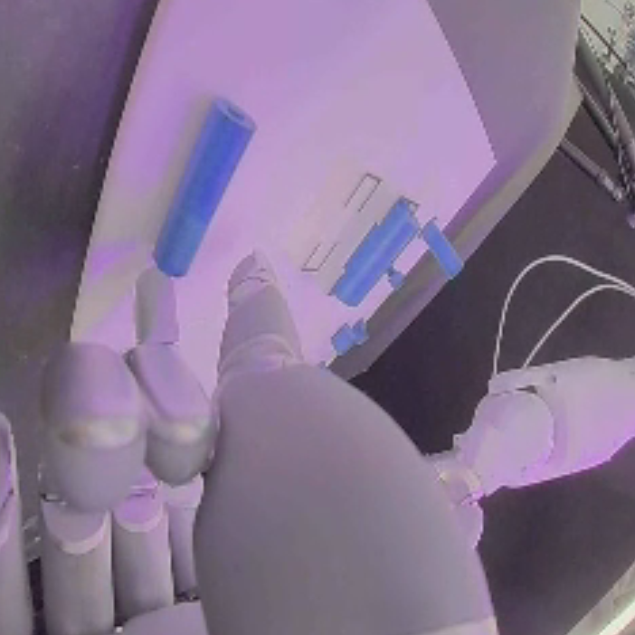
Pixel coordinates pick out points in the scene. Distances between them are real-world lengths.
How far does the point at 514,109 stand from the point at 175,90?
0.33 meters

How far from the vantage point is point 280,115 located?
12.5 cm

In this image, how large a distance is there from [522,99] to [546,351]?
534 mm

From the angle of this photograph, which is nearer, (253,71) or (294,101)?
(253,71)

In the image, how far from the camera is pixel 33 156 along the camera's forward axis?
73 mm

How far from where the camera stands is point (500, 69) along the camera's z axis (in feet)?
0.76

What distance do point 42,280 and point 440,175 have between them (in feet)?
0.89

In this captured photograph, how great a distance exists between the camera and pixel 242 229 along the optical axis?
0.505 feet

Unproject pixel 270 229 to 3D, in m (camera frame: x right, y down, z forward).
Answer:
(-0.021, -0.033, 0.167)

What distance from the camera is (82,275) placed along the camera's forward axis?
0.356 feet

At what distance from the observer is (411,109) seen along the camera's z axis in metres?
0.18

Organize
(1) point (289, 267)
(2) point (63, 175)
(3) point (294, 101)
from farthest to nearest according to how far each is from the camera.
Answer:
(1) point (289, 267), (3) point (294, 101), (2) point (63, 175)

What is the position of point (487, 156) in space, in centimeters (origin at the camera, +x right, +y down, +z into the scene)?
(16.8, -12.6, 33.7)

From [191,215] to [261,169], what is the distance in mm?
40

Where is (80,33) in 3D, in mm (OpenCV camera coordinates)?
(-50, -56, 64)

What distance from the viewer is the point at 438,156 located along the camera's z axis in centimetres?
25.0

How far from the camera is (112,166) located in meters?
0.09

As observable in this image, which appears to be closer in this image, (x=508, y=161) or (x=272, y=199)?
(x=272, y=199)

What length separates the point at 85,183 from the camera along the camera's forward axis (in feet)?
0.30

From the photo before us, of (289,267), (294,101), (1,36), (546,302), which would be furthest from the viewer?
(546,302)

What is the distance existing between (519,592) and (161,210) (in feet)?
3.53

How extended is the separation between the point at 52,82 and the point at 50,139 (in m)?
0.01

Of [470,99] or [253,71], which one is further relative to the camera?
[470,99]
